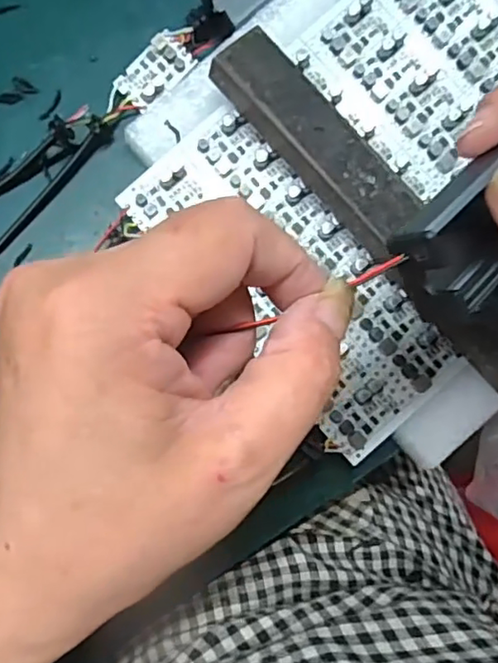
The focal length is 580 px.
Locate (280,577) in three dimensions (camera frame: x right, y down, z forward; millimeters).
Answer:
(16, 131, 303)

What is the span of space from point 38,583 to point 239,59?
238mm

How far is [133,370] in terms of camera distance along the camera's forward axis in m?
0.116

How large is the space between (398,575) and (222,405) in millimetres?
243

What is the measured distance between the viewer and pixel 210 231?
0.419 feet

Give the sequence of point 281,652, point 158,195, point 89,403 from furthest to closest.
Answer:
point 158,195
point 281,652
point 89,403

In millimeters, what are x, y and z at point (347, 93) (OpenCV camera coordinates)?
(46, -115, 302)

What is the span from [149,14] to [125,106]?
0.173ft

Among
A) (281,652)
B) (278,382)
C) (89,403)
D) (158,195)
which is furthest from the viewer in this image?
(158,195)

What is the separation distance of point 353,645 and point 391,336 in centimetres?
14.0

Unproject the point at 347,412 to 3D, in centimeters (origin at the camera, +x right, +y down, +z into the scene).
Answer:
(4.6, 4.0, 28.5)

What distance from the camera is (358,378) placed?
0.946ft

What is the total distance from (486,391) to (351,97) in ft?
0.515

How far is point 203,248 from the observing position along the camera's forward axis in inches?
4.96

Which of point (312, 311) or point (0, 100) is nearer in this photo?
point (312, 311)

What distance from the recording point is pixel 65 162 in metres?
0.299

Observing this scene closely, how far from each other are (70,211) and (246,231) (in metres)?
0.202

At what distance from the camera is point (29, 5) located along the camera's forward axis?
0.309 meters

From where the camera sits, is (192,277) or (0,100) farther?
(0,100)

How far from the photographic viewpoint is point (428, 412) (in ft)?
0.957

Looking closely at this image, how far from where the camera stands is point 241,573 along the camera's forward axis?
0.304m

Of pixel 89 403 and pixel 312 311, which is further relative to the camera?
pixel 312 311

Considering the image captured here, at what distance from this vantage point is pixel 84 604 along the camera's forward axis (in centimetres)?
12.7
